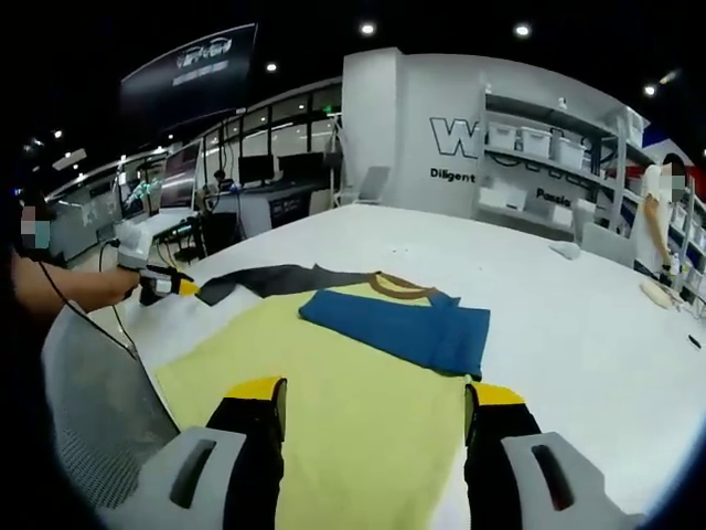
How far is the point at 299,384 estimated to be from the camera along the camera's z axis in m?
0.242

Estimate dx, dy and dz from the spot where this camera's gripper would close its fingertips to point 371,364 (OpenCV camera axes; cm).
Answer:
(-0.5, 5.3, 14.7)

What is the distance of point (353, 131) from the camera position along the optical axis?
2.370 meters

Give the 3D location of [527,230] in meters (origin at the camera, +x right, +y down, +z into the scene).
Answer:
(1.774, -0.514, 2.084)

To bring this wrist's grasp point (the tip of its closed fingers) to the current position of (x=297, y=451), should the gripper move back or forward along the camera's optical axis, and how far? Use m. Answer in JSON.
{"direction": "forward", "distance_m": 0.040}

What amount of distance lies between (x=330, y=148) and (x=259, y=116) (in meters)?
2.731

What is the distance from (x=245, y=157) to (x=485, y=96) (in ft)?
8.961

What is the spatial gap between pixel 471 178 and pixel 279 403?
278.2cm

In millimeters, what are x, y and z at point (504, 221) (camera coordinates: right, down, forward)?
(1512, -608, 2180)

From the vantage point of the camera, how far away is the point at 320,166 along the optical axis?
286.3 centimetres

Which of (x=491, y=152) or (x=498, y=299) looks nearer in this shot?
(x=498, y=299)

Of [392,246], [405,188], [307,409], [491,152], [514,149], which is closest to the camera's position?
[307,409]

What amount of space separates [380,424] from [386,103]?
9.236 feet

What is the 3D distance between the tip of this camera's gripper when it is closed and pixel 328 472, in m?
0.128

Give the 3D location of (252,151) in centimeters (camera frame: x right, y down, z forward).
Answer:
(-241.0, -264.4, 398.7)

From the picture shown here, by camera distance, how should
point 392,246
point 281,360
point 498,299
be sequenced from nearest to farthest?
point 281,360 → point 498,299 → point 392,246

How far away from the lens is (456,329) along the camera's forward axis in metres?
0.316

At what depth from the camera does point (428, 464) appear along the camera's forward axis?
15.7 centimetres

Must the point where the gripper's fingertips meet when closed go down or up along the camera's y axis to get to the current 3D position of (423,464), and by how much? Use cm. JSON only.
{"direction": "down", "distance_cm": 11.5}

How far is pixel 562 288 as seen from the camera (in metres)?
0.444

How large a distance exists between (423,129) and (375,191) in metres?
1.023

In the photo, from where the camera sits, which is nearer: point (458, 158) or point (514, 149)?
point (514, 149)

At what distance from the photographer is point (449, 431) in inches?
7.35

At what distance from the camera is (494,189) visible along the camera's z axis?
1794mm

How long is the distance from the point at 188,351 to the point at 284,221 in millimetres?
2233

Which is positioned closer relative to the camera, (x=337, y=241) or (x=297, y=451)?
(x=297, y=451)

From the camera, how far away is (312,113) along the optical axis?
3.145 meters
